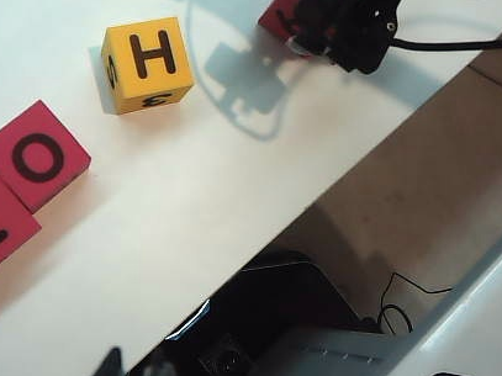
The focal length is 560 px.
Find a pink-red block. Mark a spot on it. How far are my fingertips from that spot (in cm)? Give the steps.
Where the fingertips would meet: pixel (135, 371), depth ≈ 9.5 cm
Pink-red block: pixel (33, 152), depth ≈ 35.2 cm
Ahead = object depth - fingertip depth = 35.2 - 9.5 = 25.7 cm
Right of the fingertips ≈ -8.9 cm
Down from the fingertips ≈ -3.5 cm
Total distance = √(ahead² + right² + down²) = √(25.7² + (-8.9)² + (-3.5)²) = 27.4 cm
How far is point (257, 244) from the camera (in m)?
0.428
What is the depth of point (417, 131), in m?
1.367
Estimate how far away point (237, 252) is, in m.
0.424
